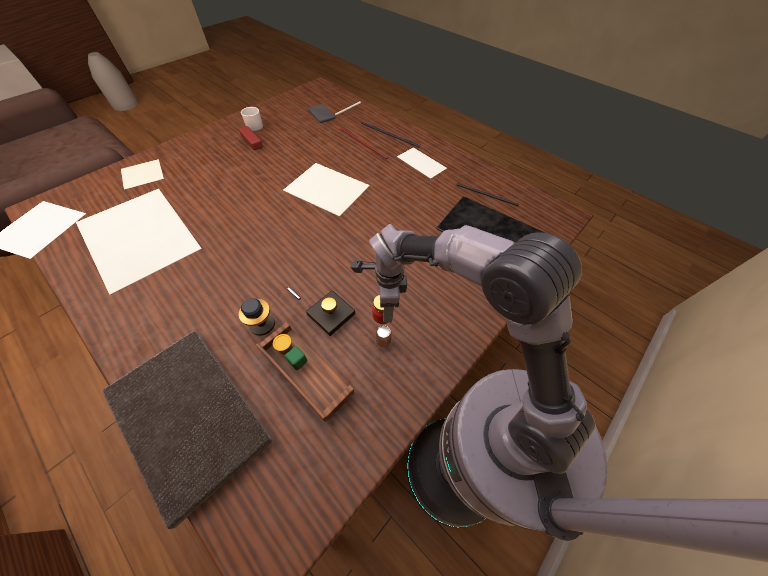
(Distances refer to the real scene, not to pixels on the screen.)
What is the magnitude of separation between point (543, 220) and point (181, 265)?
1.601 metres

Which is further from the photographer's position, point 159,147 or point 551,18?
point 551,18

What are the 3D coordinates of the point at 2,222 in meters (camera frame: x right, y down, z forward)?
(-1.825, -0.313, 1.505)

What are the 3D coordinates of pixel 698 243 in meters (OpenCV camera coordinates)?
(2.521, -0.357, 2.521)

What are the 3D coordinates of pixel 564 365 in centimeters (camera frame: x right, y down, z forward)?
(26.7, 11.4, 46.5)

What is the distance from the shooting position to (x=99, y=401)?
5.754 feet

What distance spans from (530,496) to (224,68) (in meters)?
5.269

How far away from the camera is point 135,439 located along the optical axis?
0.895 meters

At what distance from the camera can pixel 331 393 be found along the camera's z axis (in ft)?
3.289

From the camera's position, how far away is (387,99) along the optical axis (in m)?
3.699

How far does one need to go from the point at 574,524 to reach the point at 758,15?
4.974 metres

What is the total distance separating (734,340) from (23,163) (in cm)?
381.7

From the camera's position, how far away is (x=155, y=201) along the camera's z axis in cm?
148.3

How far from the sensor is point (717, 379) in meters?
1.275

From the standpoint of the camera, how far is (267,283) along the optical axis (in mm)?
1243

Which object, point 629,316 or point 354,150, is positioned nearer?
point 354,150

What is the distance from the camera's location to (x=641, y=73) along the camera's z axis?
373.6 cm

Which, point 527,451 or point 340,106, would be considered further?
point 340,106

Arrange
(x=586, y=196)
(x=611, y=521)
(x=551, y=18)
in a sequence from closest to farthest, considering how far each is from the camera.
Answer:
1. (x=611, y=521)
2. (x=586, y=196)
3. (x=551, y=18)

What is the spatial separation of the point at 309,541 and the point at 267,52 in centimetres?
546.5

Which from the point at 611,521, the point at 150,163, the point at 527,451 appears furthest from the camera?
the point at 150,163

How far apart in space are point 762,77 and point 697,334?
3537mm

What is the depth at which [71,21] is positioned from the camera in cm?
317.3
